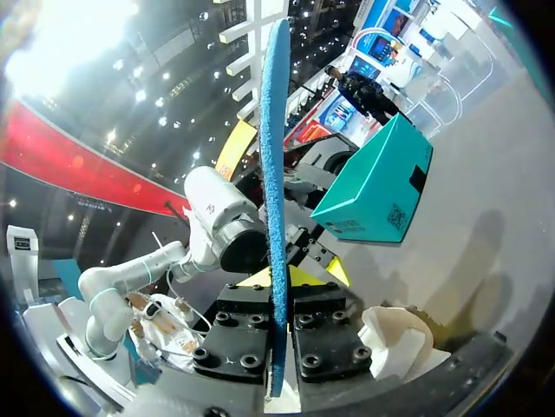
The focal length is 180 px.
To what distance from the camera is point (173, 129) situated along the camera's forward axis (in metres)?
4.871

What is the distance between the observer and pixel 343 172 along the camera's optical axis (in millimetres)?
710

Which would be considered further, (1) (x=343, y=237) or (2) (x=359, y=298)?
(1) (x=343, y=237)

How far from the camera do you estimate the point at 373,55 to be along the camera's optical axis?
4179 millimetres

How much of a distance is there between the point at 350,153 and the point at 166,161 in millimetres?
5636

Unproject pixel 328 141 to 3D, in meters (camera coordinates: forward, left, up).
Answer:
(2.901, -0.778, 0.982)

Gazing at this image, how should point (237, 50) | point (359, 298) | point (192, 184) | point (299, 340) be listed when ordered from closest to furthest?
point (299, 340)
point (359, 298)
point (192, 184)
point (237, 50)

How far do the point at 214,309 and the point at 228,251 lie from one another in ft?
8.671

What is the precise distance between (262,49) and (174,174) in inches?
217.78

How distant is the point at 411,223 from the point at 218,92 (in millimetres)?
6725

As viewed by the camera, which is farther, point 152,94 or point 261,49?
point 261,49

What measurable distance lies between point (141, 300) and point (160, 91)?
547.3 cm

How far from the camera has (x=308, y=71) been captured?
22.159ft

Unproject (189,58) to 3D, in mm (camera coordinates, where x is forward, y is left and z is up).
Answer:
(3740, 2730, 4187)

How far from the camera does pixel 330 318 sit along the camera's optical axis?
0.216 ft

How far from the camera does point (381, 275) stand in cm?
29.9

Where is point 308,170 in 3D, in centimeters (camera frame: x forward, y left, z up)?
(82.5, -12.1, 13.3)

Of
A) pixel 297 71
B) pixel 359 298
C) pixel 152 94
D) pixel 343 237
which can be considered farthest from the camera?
pixel 297 71

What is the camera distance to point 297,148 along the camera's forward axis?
9.185 feet

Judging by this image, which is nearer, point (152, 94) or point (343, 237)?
point (343, 237)

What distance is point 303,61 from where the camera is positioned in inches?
246.62

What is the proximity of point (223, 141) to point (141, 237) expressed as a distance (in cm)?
487.4

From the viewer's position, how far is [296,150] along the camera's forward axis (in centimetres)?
280.2
